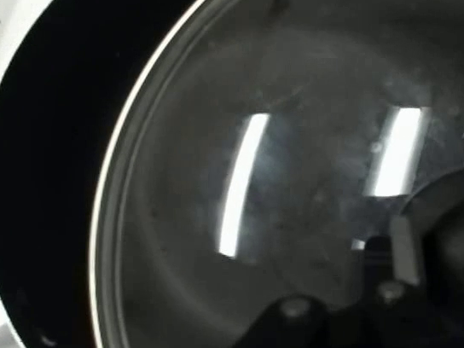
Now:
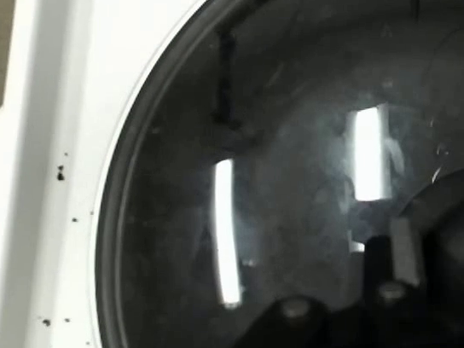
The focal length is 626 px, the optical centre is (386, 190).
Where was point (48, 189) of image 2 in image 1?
out of view
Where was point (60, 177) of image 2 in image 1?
out of view
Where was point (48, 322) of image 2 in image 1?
out of view
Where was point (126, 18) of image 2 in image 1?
out of view
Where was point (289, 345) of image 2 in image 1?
on the gripper
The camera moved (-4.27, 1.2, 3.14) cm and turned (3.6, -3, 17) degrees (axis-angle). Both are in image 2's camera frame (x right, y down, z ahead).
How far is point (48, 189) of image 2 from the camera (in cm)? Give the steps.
Match in image 1: out of view, so can't triangulate
Depth by eye ≈ 33.1 cm
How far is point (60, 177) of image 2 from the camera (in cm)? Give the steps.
Match in image 1: out of view, so can't triangulate
Depth by eye ≈ 33.2 cm
